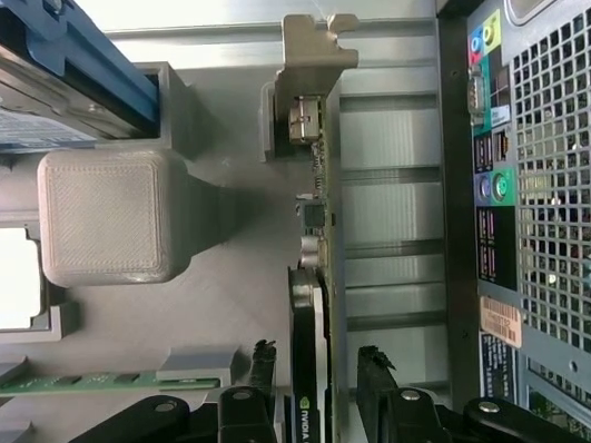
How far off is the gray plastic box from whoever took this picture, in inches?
Around 3.5 inches.
